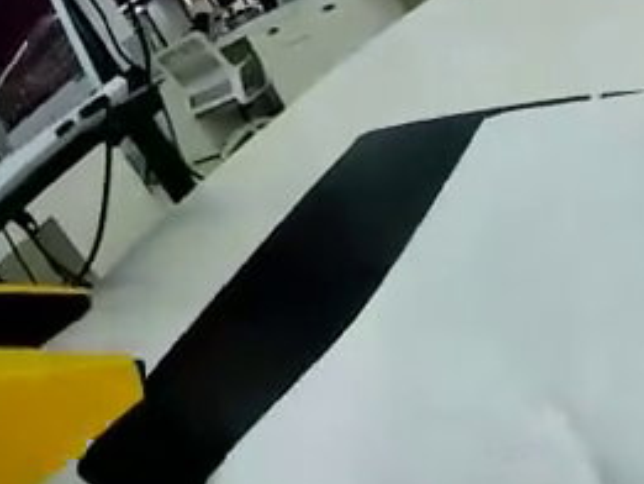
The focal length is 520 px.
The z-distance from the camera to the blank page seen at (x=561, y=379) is 5.5 in.
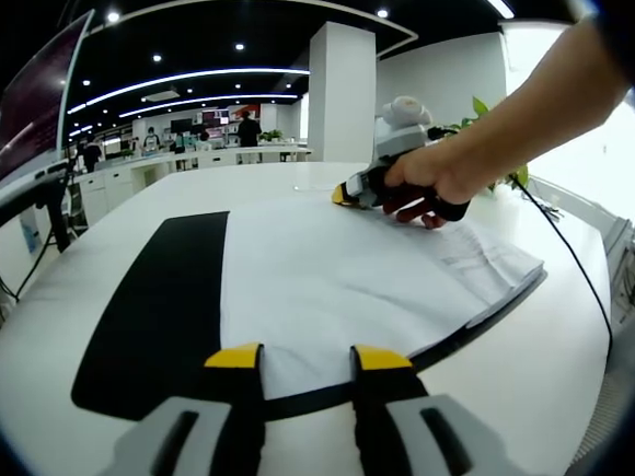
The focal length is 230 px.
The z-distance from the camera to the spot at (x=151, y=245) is 9.2 in.
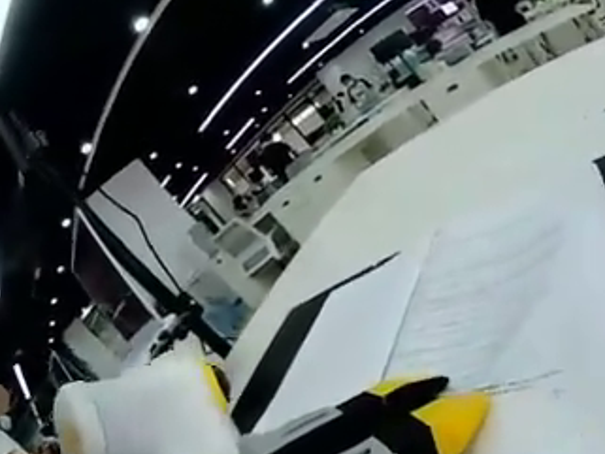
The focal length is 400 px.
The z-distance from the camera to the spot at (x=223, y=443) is 5.2 in.
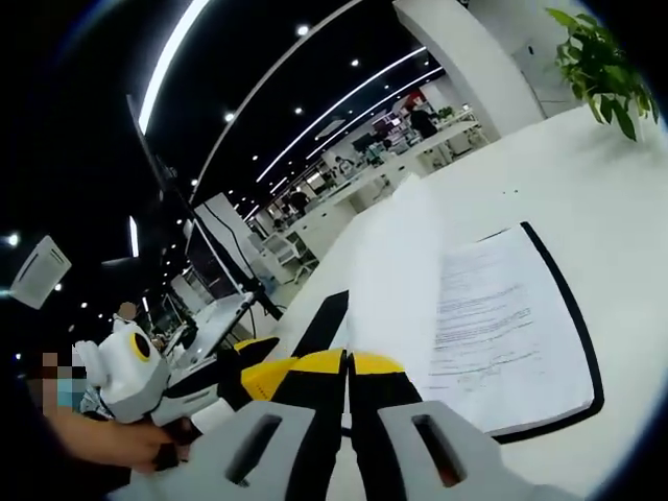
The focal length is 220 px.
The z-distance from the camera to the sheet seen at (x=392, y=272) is 17.9 in.
